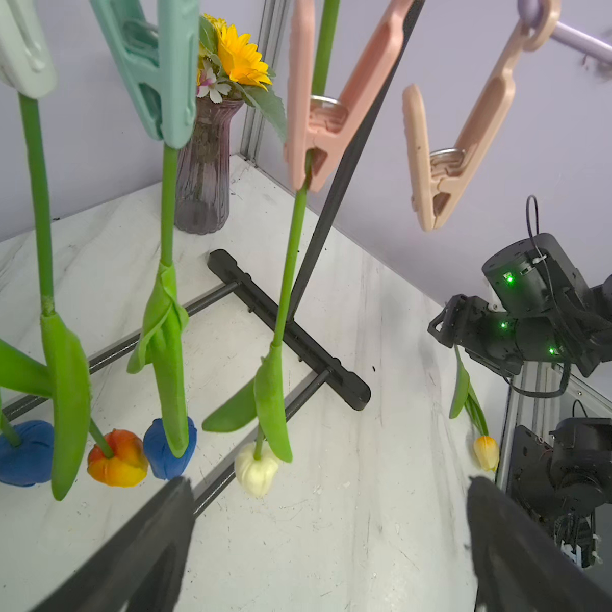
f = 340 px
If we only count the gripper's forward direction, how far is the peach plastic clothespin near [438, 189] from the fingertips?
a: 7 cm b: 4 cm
a: 7 cm
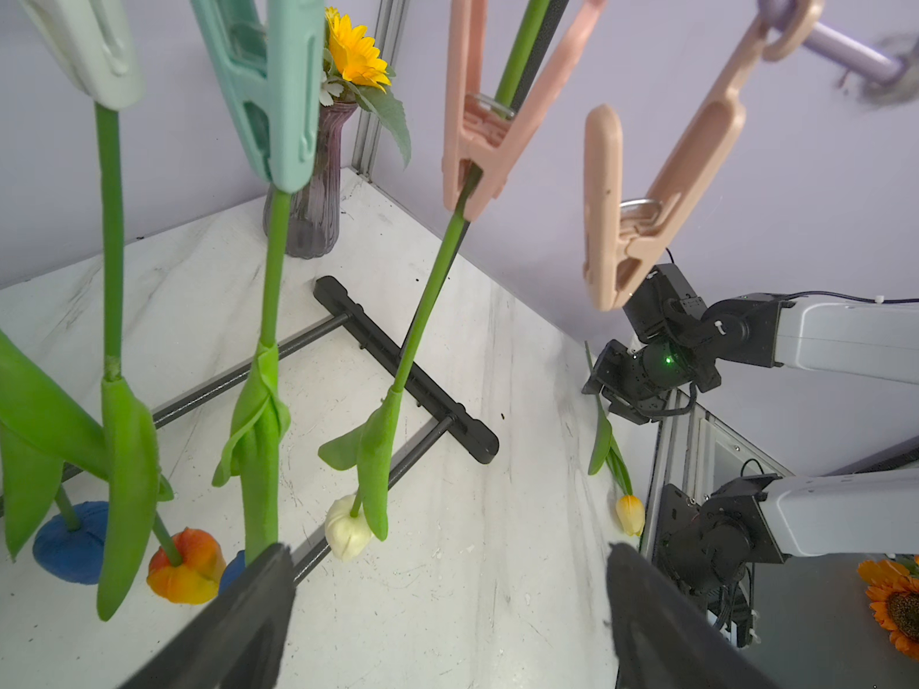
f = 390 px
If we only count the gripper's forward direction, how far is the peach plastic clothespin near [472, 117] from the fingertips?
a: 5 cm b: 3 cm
a: 5 cm
